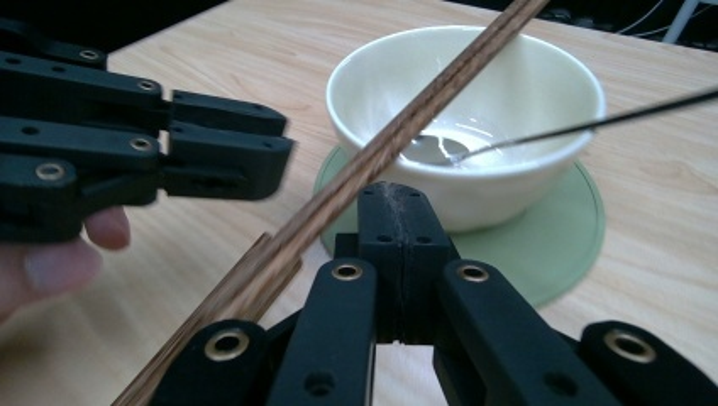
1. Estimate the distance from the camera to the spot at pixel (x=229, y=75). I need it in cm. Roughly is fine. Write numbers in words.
thirty-three centimetres
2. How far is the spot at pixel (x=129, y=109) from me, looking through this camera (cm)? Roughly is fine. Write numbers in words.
twelve centimetres
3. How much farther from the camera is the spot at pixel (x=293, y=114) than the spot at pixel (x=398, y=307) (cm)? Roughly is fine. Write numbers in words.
twenty-one centimetres
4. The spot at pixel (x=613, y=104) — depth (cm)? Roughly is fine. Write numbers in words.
twenty-six centimetres
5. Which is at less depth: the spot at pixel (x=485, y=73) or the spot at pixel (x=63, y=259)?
the spot at pixel (x=63, y=259)
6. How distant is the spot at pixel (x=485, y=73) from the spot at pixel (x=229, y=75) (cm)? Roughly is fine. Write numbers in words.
twenty-three centimetres
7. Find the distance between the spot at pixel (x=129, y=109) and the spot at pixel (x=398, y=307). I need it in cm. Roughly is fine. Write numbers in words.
eleven centimetres
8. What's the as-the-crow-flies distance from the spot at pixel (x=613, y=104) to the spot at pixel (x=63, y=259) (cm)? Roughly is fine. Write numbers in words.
thirty-two centimetres
